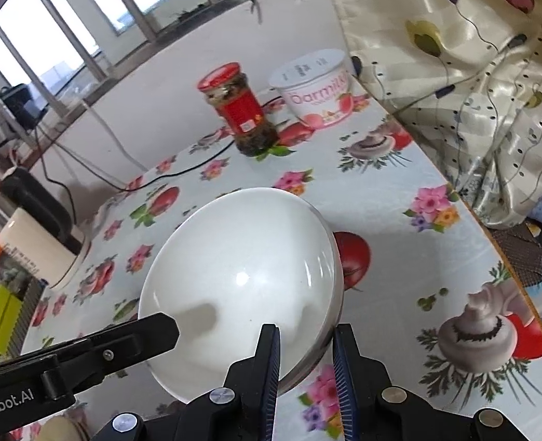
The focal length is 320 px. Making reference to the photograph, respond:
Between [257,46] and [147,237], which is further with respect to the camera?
[257,46]

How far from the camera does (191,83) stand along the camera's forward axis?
59.1 centimetres

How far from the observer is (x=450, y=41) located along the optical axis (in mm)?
355

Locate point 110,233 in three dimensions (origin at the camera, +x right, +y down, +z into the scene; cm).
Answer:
(-31.6, 1.9, 57.1)

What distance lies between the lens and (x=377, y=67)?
1.585 ft

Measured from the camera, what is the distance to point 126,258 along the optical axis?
0.469m

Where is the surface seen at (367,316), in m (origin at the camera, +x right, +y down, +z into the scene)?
(0.073, 0.073, 0.228)

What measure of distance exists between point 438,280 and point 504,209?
298mm

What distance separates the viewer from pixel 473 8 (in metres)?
0.323

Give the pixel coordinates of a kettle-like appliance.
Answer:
(38, 231)

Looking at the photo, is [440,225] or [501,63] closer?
[440,225]

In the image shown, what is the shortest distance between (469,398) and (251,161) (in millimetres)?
409

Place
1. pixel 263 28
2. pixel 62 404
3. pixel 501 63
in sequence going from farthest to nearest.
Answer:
pixel 263 28
pixel 501 63
pixel 62 404

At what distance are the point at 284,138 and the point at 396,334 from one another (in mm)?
346

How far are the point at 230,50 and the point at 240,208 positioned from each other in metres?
0.497

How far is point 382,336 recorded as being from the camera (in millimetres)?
211

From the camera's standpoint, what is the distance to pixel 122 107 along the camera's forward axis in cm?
60.9

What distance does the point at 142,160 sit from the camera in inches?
27.41
